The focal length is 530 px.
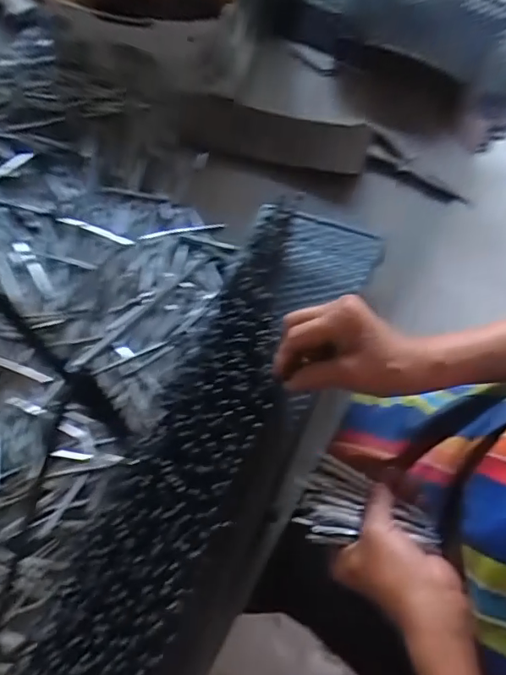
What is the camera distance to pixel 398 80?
2.843ft

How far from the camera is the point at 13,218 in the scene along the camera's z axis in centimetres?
71.7

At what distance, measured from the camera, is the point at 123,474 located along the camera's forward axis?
440mm

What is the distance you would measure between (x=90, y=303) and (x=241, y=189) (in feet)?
0.843

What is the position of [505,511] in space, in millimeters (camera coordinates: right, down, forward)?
(151, 105, 318)

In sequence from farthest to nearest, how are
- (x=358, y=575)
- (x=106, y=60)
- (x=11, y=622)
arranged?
1. (x=106, y=60)
2. (x=11, y=622)
3. (x=358, y=575)

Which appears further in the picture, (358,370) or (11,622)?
(11,622)

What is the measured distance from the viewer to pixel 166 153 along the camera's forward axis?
768 mm

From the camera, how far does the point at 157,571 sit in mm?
401

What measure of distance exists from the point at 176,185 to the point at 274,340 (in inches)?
14.22

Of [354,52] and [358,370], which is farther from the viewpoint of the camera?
[354,52]

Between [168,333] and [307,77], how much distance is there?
0.451 m

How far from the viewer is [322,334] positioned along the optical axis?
1.393 ft

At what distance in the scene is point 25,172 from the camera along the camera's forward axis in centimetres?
72.9

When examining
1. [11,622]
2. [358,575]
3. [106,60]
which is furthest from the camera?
[106,60]

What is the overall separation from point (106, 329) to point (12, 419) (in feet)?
0.489

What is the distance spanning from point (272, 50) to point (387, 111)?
0.247 metres

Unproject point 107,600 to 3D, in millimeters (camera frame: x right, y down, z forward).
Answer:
(-114, 206, 391)

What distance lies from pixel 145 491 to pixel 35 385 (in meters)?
0.250

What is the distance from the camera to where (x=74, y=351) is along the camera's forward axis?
2.051 ft

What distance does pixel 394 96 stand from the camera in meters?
0.904

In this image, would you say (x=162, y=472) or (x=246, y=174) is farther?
(x=246, y=174)

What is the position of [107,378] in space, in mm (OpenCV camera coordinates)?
(-165, 49, 596)
